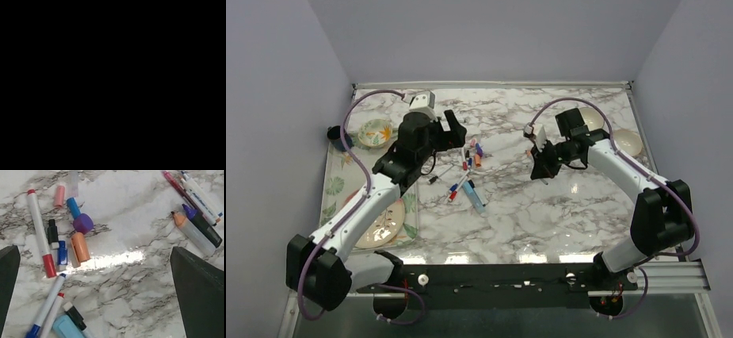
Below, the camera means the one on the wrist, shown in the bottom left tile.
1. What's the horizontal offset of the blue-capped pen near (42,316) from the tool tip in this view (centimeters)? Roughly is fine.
left by 7
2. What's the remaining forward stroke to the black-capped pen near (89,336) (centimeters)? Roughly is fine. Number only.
3
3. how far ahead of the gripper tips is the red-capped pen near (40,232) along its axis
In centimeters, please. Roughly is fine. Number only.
14
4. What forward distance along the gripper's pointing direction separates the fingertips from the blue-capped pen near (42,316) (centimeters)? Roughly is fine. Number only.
4
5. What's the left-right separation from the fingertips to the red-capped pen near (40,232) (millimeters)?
left by 81
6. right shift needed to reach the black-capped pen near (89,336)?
no
